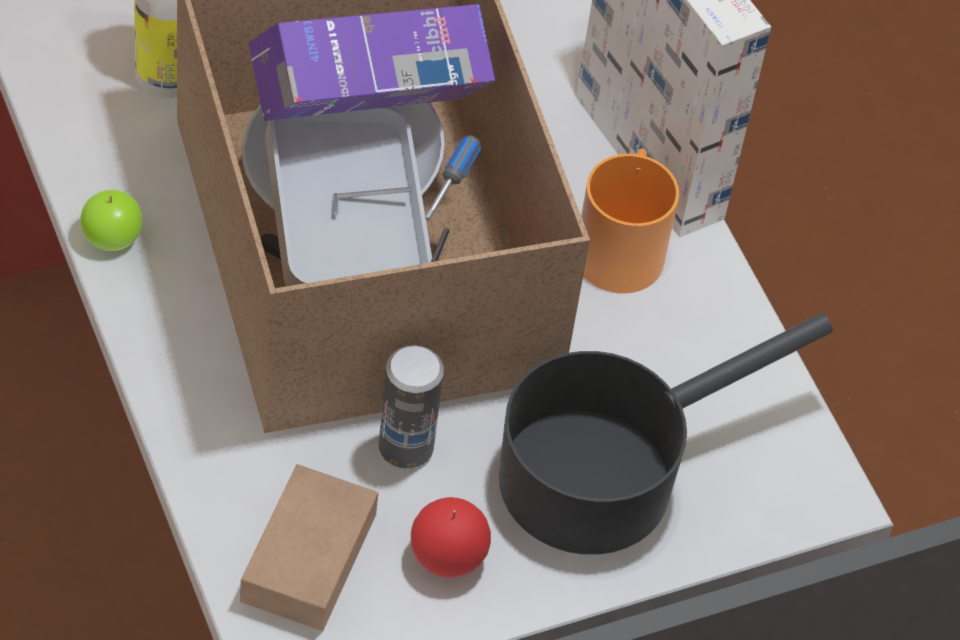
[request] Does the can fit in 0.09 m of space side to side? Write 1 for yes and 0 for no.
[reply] 1
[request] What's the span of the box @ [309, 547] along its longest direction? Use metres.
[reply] 0.14 m
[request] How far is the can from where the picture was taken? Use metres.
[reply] 2.65 m
